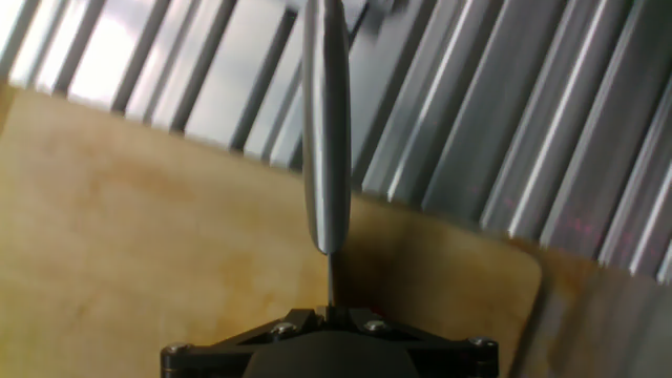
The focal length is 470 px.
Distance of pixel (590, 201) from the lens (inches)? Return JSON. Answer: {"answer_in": 11.7}
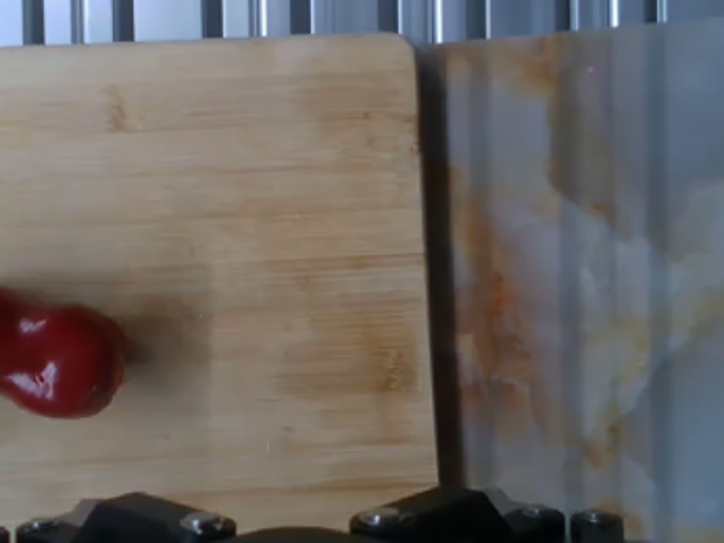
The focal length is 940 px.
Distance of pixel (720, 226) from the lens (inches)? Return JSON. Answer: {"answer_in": 17.3}
